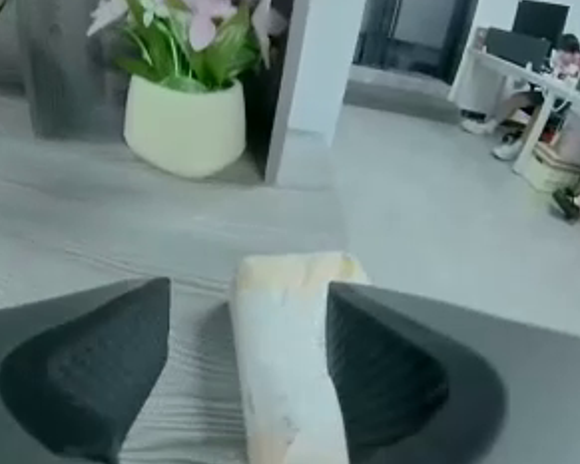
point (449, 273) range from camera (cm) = 125.0
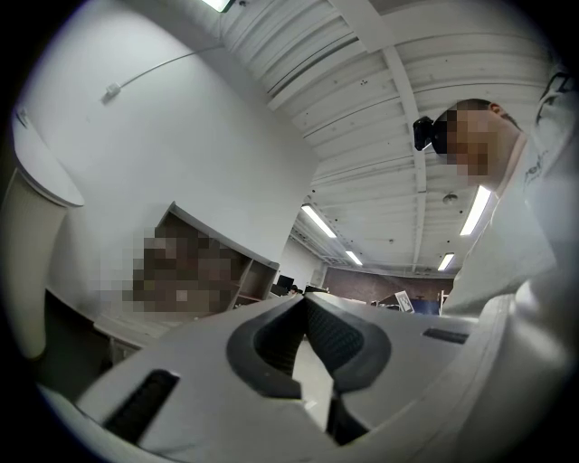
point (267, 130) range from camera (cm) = 119.3
